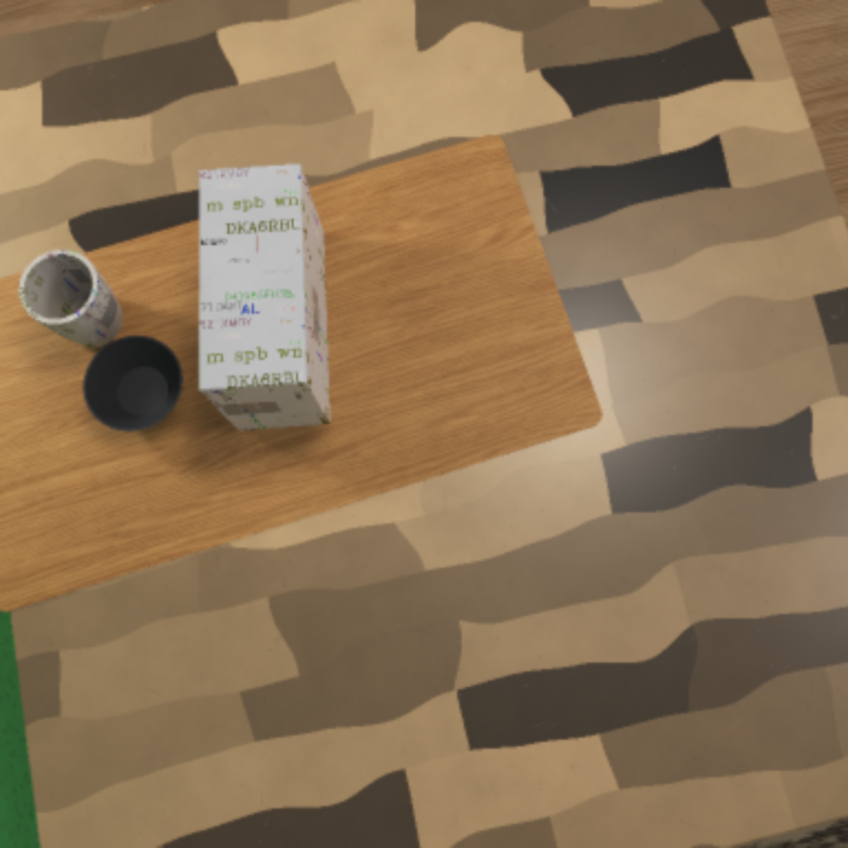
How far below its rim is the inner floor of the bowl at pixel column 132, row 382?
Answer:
24 millimeters
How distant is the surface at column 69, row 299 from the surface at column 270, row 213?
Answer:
218 millimeters
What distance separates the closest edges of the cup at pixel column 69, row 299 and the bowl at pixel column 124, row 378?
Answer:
10 millimeters
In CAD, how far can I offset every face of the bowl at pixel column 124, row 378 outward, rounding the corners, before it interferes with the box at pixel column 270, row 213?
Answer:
38 millimeters
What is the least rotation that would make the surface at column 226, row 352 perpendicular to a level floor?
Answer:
90 degrees
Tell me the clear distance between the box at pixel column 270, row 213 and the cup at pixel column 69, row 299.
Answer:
90 millimeters
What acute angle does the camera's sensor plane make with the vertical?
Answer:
76 degrees
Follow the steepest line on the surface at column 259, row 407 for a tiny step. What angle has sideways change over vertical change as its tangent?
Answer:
0 degrees
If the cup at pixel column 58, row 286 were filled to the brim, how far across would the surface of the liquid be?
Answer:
54 millimeters
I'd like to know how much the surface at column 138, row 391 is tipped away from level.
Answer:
0 degrees
